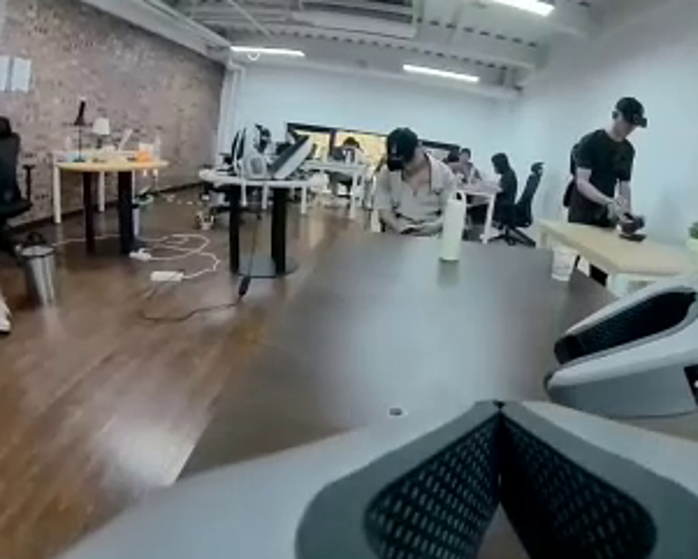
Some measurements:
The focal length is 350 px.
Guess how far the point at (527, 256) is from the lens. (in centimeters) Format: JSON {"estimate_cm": 105.1}
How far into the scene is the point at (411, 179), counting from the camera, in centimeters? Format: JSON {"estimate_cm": 188.7}
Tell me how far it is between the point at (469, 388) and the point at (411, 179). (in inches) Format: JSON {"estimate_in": 62.8}
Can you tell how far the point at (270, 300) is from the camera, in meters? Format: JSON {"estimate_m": 2.579}
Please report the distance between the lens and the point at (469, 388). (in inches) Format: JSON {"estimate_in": 18.3}
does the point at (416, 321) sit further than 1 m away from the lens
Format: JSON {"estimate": false}
